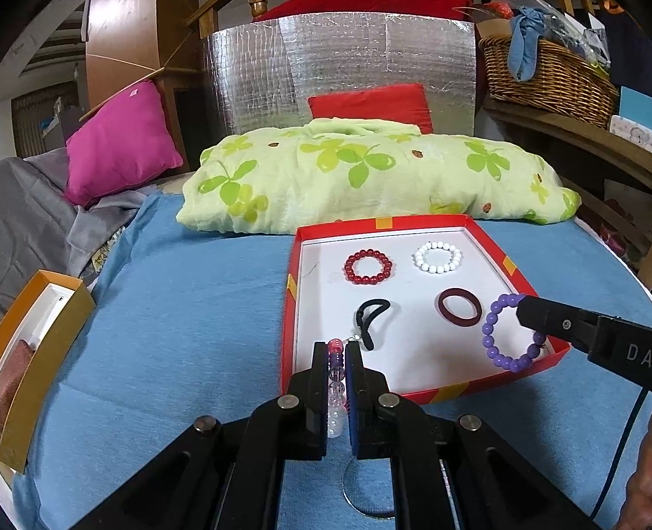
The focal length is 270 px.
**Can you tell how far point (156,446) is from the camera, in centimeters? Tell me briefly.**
In camera coordinates, point (156,446) has a depth of 16 centimeters.

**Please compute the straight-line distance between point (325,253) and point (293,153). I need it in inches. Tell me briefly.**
The segment joining point (325,253) and point (293,153) has a length of 7 inches.

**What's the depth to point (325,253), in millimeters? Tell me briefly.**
The z-distance from the camera to point (325,253) is 365 millimeters.

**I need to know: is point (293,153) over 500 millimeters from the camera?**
no

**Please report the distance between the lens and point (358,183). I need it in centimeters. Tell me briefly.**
Measured from the camera, point (358,183) is 39 centimeters away.

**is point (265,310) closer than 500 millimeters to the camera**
yes

